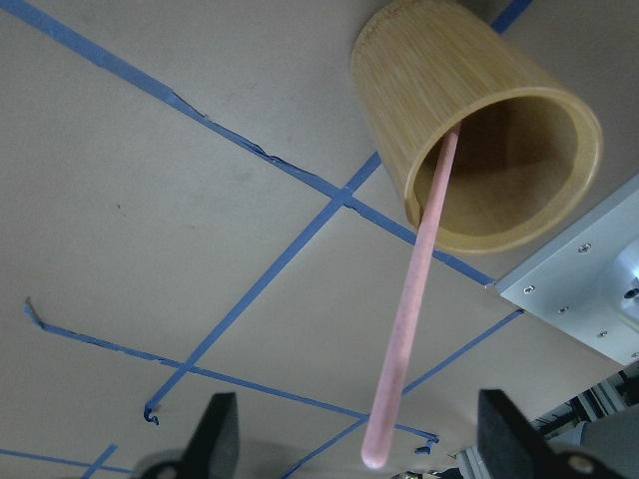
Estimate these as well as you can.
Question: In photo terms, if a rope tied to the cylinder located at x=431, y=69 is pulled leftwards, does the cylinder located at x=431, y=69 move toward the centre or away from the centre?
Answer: toward the centre

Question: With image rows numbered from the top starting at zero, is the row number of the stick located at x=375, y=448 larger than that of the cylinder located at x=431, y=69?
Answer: yes

